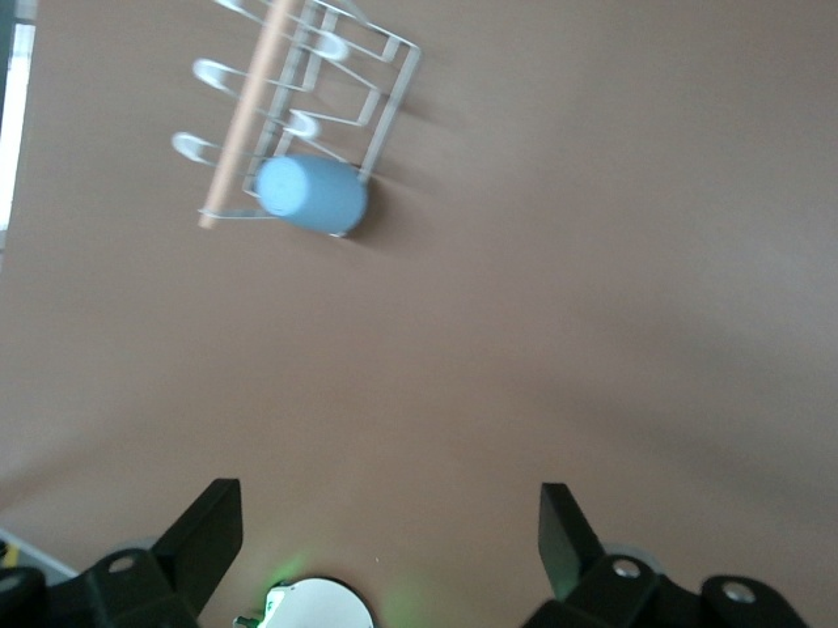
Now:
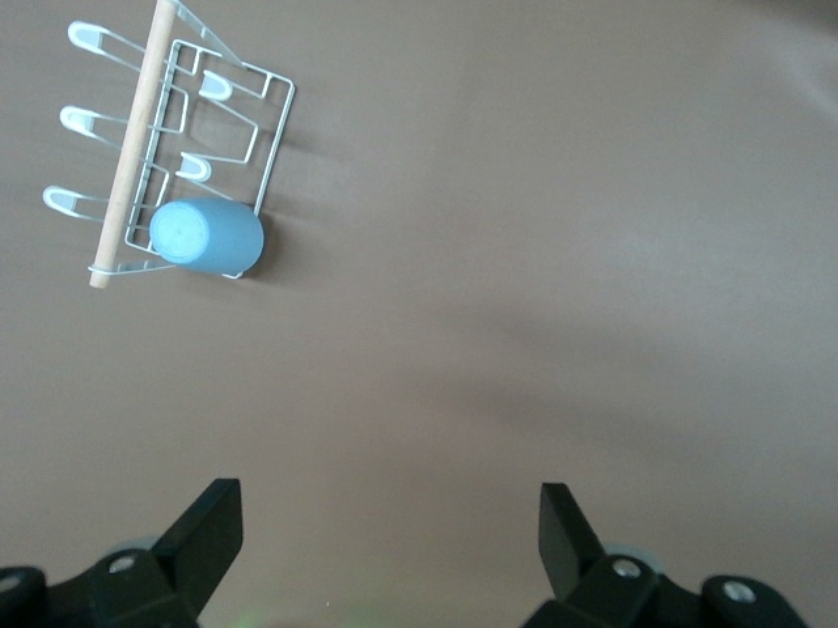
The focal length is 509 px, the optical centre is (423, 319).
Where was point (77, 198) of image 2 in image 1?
[203, 145]
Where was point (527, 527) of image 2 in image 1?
hidden
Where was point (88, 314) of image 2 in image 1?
[209, 251]
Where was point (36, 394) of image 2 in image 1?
[161, 315]
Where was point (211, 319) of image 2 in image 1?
[310, 272]
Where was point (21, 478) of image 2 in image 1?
[143, 384]
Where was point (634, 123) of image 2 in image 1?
[797, 116]
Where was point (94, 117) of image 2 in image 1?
[226, 70]
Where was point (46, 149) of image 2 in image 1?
[194, 98]
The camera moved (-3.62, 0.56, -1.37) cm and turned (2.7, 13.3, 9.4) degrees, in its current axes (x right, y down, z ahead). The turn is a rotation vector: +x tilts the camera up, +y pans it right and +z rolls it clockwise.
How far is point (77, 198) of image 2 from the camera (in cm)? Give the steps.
Same point in image 1: (203, 145)
Lens distortion: small
With the camera's turn undone = (203, 145) rotated by (-2.7, -13.3, -9.4) degrees = (20, 201)
Disparity in x = 20 - 77 = -57 px
Pixels from centre = 20 - 423 = -403 px
Depth = (focal length * move right - pixels from centre * move ahead) / disparity = (509 * (-3.62) - (-403) * (-1.37)) / (-57) = (-1842.58 - 552.11) / (-57) = -2394.69 / (-57) = 42.0 cm
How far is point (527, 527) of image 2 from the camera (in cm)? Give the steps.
Same point in image 1: hidden, so can't triangulate
Depth ≈ 66.3 cm
